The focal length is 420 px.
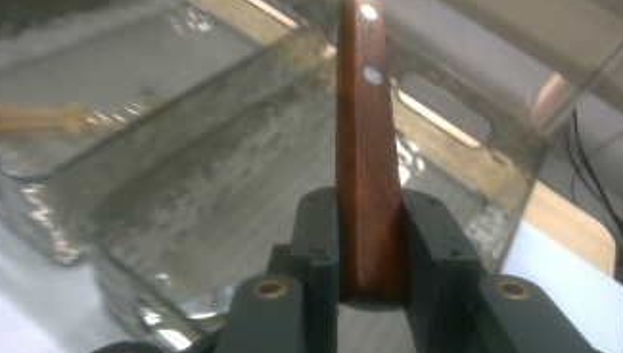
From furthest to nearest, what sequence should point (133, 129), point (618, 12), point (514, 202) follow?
point (618, 12)
point (514, 202)
point (133, 129)

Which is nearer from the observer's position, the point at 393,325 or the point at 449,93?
the point at 393,325

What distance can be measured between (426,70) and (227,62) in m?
0.169

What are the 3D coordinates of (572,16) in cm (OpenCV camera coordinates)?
(74.9, -46.0, 117.3)

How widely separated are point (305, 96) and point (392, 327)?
157 millimetres

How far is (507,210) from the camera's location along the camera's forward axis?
0.262 meters

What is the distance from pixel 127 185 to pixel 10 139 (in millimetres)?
138

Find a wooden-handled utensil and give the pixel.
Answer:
[367, 156]

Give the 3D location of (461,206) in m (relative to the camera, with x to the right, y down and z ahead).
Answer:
(0.122, 0.024, 0.332)

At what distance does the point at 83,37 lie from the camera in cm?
33.7

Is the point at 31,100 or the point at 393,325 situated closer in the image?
the point at 393,325

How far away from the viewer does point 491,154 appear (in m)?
0.323

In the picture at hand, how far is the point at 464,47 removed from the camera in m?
1.835

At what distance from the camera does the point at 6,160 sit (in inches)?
9.97

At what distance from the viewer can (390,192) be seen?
81 millimetres

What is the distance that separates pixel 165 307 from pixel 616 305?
0.333 m

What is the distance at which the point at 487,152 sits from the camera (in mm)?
324

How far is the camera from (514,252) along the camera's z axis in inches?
12.28
